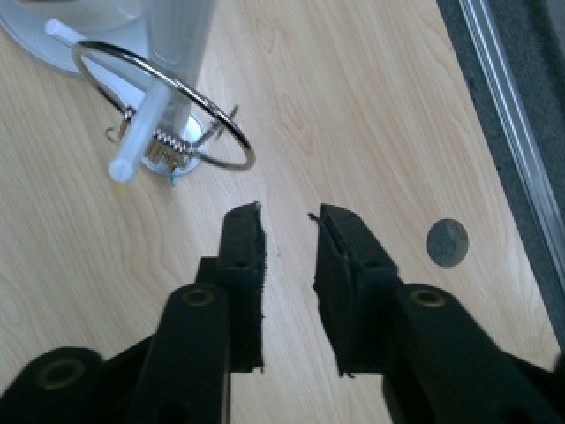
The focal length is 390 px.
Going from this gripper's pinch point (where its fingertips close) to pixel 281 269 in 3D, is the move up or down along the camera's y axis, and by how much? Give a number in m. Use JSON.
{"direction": "down", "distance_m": 0.045}

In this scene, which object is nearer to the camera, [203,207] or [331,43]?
[203,207]

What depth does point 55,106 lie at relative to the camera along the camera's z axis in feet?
0.951

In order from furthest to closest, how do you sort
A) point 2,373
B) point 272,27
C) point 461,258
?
1. point 461,258
2. point 272,27
3. point 2,373

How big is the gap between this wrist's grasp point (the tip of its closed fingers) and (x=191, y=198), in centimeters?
22.5

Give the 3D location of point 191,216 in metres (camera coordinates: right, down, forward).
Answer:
(-0.078, 0.004, 0.323)

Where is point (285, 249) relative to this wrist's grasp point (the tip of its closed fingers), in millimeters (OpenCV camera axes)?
(1, 28, 236)

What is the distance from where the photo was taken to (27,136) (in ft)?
0.930

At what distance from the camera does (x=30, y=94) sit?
0.932ft

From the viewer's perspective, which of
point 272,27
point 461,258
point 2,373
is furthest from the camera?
point 461,258

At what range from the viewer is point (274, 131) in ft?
1.133

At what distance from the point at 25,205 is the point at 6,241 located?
0.030 metres

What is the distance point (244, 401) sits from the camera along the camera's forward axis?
1.102 ft

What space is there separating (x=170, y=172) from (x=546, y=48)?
4.463ft

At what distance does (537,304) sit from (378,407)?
21.2cm

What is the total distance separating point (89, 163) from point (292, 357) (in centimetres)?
24.3

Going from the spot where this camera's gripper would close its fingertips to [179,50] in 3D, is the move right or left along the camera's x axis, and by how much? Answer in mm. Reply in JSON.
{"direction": "left", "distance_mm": 34}

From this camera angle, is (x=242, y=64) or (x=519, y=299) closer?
(x=242, y=64)

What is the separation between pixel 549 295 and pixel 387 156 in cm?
117.0

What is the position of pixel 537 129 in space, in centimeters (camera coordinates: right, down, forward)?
(76.9, -24.9, 121.2)

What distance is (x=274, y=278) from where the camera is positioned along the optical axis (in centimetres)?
34.5

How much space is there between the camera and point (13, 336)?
279mm

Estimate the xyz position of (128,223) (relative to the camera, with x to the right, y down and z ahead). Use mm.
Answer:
(-127, 9, 307)

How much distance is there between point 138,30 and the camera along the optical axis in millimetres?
302

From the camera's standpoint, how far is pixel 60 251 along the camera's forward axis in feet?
0.954

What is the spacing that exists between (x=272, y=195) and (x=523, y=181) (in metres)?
1.109
